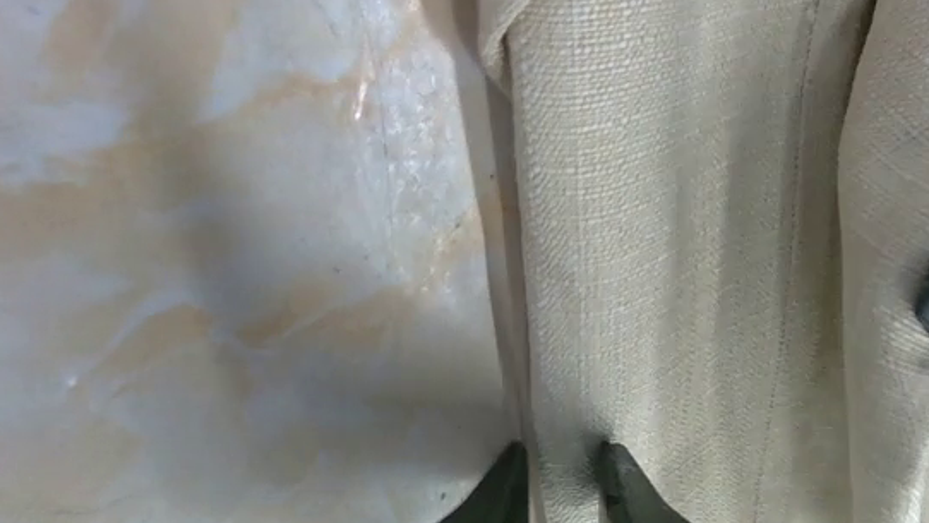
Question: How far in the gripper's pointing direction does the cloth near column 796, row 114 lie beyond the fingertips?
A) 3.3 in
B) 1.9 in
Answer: B

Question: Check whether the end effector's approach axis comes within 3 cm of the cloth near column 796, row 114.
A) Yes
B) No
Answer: B

